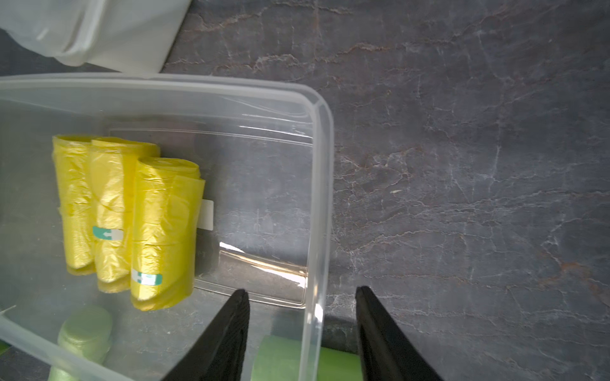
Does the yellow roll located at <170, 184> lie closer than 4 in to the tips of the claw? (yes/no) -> No.
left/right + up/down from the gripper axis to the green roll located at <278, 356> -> Left: 2.1 cm, then down: 12.6 cm.
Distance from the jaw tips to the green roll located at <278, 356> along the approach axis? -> Roughly 4.4 cm.
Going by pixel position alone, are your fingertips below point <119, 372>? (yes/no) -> No.
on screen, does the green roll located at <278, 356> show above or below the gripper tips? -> Below.
